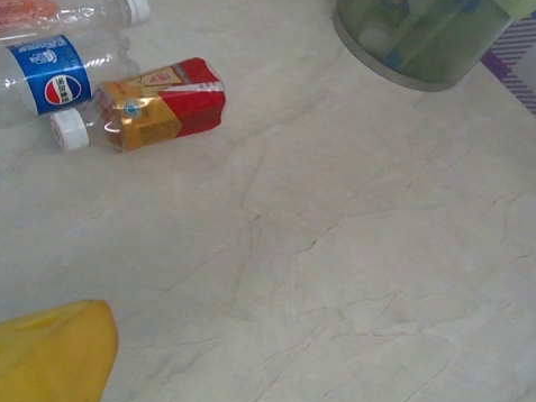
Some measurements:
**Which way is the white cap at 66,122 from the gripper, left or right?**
left

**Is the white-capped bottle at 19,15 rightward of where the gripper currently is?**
no

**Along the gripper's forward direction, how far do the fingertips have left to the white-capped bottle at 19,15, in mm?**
~309 mm

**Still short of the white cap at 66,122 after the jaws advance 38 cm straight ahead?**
no

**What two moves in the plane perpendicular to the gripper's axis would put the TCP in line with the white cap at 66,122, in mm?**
left by 195 mm, then down by 46 mm

